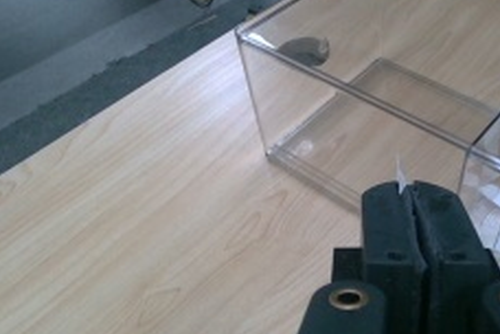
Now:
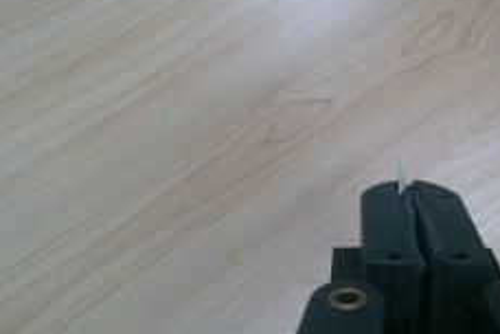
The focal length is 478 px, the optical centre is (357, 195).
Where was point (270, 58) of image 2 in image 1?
[140, 265]
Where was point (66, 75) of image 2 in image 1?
[3, 300]
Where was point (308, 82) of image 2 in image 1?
[164, 279]
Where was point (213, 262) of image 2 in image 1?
out of view
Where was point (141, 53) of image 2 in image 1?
[54, 276]
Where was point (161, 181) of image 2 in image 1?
out of view
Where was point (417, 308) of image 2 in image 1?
on the gripper
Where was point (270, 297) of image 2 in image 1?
out of view
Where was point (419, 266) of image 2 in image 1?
on the gripper
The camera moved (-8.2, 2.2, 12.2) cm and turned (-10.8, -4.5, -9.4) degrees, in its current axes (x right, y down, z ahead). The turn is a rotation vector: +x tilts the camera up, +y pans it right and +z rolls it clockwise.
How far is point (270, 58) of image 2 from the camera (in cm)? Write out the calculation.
Match in image 1: (140, 265)
Lens distortion: small
With the camera's turn undone = (140, 265) rotated by (10.8, 4.5, 9.4) degrees = (183, 142)
Shift in x = 183 - 270 = -87 px
Pixels from centre = 183 - 357 = -174 px
Depth = (focal length * move right - pixels from centre * move ahead) / shift = (478 * (-8.2) - (-174) * 12.2) / (-87) = (-3919.6 - (-2122.8)) / (-87) = -1796.8 / (-87) = 20.7 cm
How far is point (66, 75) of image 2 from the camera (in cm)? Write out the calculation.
Match in image 1: (3, 300)
Lens distortion: too large to triangulate
Depth by eye ≈ 19.5 cm
